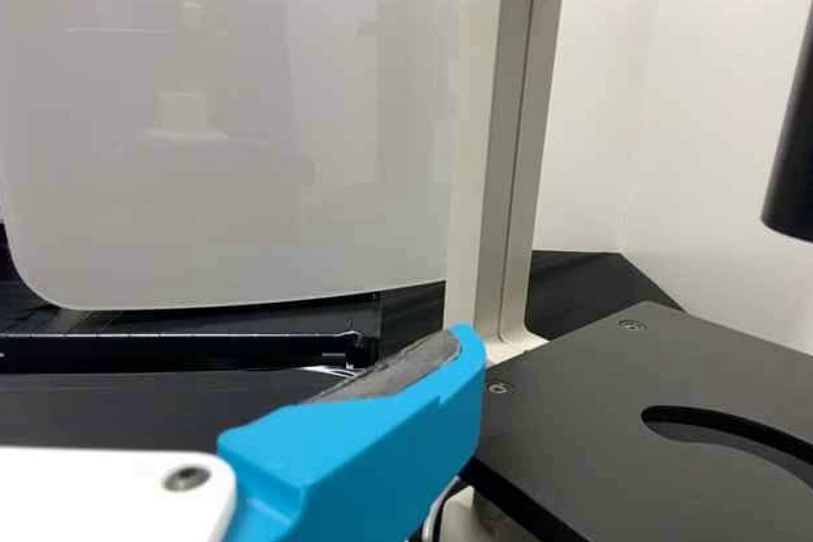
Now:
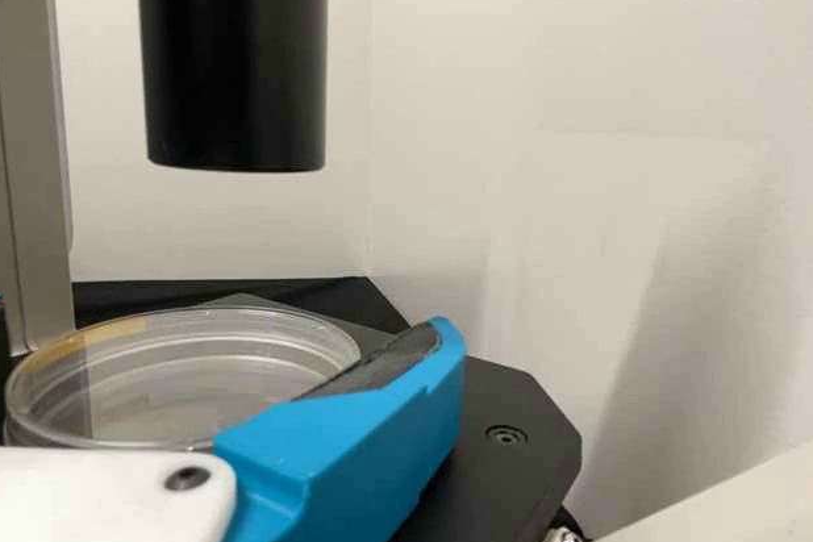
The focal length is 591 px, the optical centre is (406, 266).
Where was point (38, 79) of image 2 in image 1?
[535, 169]
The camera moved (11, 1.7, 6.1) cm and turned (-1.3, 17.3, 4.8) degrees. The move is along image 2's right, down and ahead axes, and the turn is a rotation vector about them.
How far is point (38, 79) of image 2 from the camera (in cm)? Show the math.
Same point in image 1: (535, 169)
Lens distortion: small
With the camera's turn undone = (535, 169) rotated by (1.3, -17.3, -4.8) degrees = (346, 154)
Shift in x = 346 - 38 = 308 px
Pixels from centre = 346 - 406 = -60 px
Depth = (focal length · move right - pixels from centre · move ahead) / shift = (591 · 11 - (-60) · 6.1) / 308 = (6501 - (-366)) / 308 = 6867 / 308 = 22.3 cm
